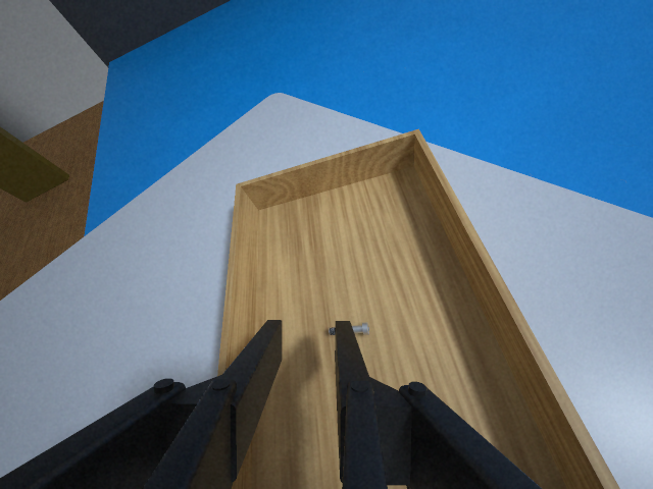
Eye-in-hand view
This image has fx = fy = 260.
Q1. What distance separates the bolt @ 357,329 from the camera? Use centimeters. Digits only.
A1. 16.2

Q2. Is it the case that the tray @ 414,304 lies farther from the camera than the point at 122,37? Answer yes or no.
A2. no

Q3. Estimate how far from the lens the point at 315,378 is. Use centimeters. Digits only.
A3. 15.9

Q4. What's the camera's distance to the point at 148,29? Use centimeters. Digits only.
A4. 68.1

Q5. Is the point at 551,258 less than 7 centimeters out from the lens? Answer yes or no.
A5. no

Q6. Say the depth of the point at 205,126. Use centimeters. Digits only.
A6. 37.0

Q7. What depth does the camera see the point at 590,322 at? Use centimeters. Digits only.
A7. 14.2

